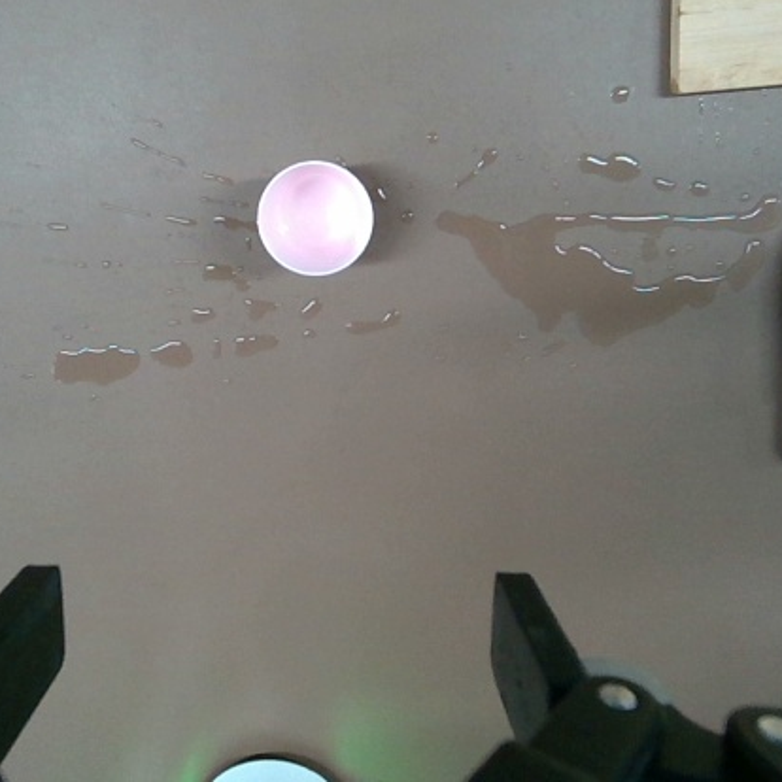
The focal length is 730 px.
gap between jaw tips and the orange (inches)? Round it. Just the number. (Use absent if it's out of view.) absent
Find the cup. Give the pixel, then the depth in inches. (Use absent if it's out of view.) (316, 220), 22 inches
